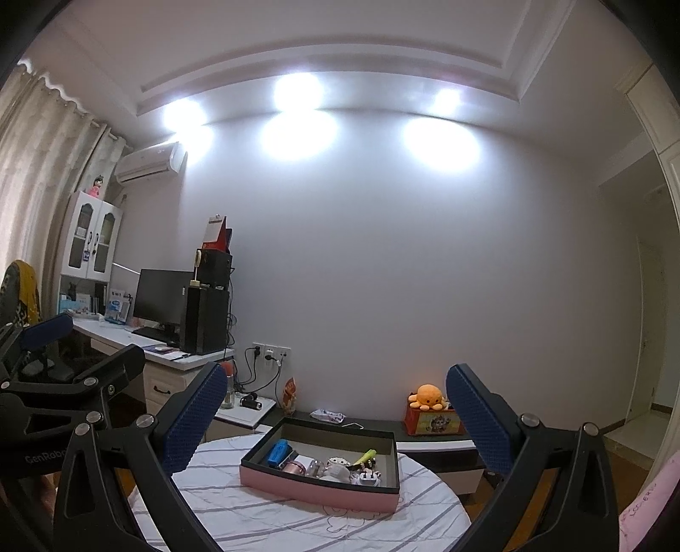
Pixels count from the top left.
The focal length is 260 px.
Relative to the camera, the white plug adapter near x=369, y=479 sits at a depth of 0.36 meters.
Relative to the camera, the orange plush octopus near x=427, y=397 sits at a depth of 1.24 meters.
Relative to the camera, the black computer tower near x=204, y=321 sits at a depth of 1.26 meters.
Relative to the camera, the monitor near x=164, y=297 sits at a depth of 1.47 meters.
